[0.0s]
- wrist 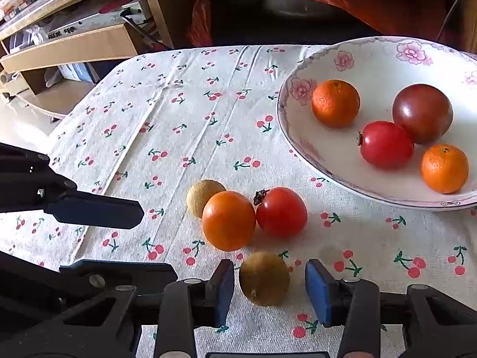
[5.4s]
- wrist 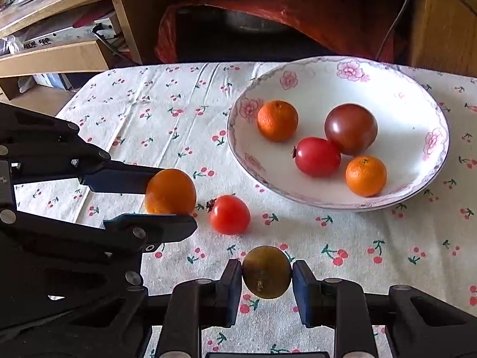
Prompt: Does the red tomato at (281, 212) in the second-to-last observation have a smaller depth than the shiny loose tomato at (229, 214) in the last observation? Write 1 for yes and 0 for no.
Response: 1

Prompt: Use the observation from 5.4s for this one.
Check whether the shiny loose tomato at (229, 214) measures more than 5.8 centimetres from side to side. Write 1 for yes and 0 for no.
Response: 0

